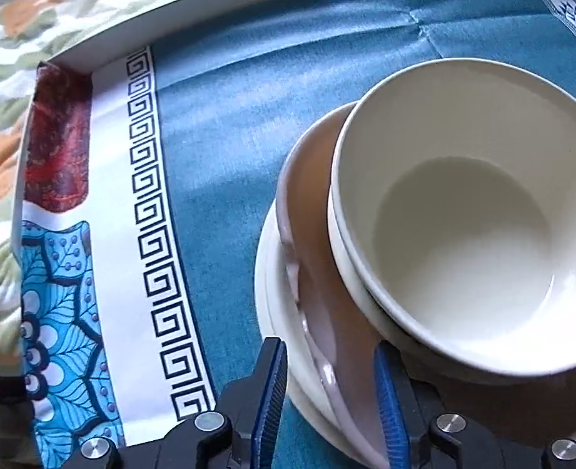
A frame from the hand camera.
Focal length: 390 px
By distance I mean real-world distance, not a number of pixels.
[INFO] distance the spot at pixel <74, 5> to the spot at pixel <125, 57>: 24 inches.
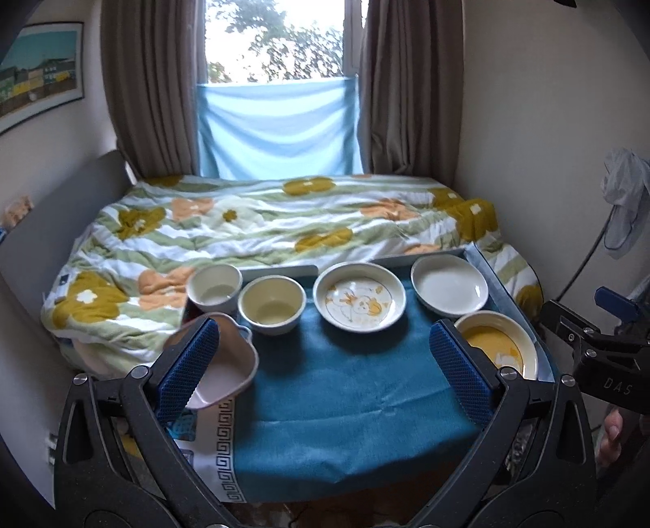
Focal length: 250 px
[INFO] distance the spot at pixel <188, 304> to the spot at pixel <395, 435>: 16 inches.
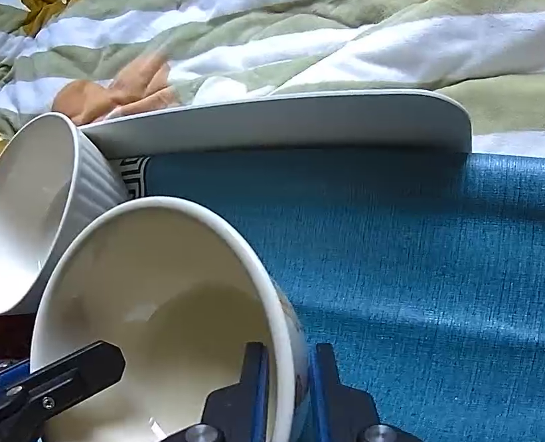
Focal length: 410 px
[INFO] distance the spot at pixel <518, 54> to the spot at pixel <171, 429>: 14 inches.
